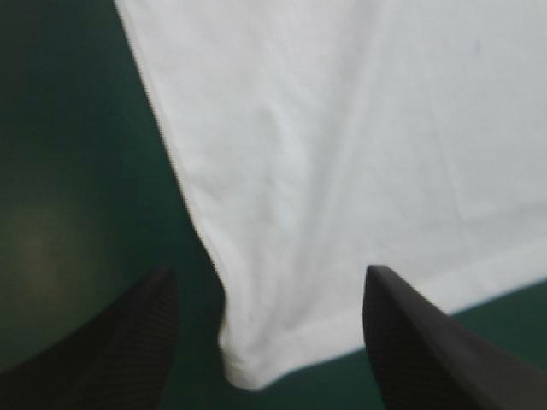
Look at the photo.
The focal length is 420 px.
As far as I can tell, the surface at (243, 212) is 0.240 m from the camera.
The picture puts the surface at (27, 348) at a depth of 0.230 m.
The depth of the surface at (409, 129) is 0.254 m.
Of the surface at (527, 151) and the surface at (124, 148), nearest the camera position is the surface at (124, 148).
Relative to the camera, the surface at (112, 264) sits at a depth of 0.233 m.
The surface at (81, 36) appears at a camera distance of 0.223 m.
